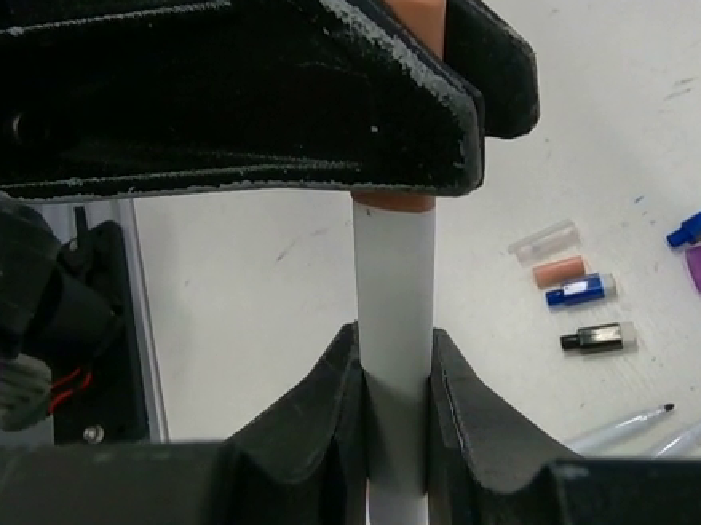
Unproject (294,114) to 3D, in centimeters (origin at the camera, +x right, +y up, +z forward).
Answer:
(-0.7, 1.8, 7.6)

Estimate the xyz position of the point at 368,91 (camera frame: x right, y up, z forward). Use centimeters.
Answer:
(0.2, 1.9, 7.0)

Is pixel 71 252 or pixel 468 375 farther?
pixel 71 252

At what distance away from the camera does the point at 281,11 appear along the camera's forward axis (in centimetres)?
6.9

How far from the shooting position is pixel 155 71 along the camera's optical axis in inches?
3.24

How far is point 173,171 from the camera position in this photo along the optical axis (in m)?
0.09

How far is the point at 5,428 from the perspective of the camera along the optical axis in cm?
49.2

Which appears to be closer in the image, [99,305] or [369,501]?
[369,501]

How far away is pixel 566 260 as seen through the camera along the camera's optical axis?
1.220 feet

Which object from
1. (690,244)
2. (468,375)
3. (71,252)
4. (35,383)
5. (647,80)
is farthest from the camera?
(71,252)

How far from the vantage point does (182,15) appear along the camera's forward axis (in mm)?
76

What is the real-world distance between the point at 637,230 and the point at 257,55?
1.144 ft

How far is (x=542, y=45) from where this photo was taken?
18.07 inches

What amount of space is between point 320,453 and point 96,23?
0.06 m

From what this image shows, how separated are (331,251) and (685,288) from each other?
0.23 m

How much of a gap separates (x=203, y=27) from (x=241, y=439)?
5.2cm

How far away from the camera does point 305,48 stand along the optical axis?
0.07 m

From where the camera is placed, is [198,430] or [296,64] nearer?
[296,64]

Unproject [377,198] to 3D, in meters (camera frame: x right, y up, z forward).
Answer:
(0.004, 0.010, 0.093)

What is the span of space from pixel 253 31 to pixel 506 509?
57mm

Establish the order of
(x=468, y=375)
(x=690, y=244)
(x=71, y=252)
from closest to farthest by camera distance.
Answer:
(x=468, y=375) → (x=690, y=244) → (x=71, y=252)

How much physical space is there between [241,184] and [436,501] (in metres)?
0.06

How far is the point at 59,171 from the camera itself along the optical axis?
97mm
